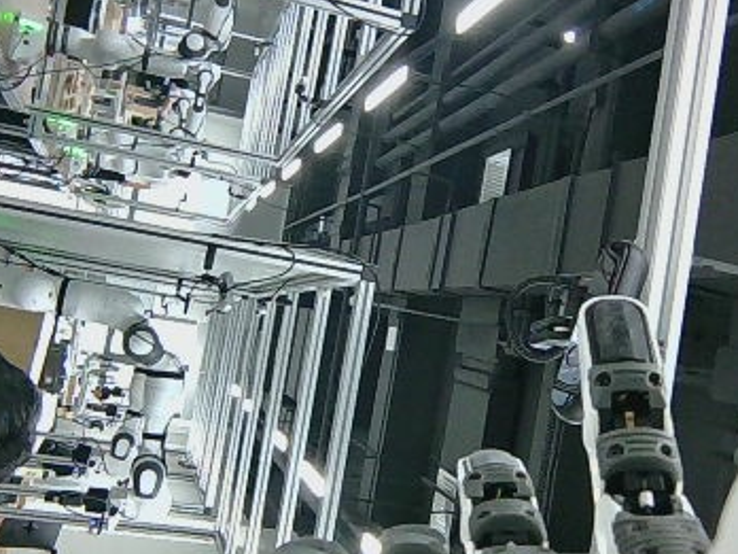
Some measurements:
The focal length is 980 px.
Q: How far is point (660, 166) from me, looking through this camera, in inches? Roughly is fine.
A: about 28 inches
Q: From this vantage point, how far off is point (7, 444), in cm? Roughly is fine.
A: about 144 centimetres
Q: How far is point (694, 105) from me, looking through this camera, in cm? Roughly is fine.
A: about 70 centimetres
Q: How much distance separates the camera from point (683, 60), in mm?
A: about 705 millimetres
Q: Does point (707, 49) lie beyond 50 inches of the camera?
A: no
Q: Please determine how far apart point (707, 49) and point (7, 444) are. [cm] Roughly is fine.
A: about 114 centimetres
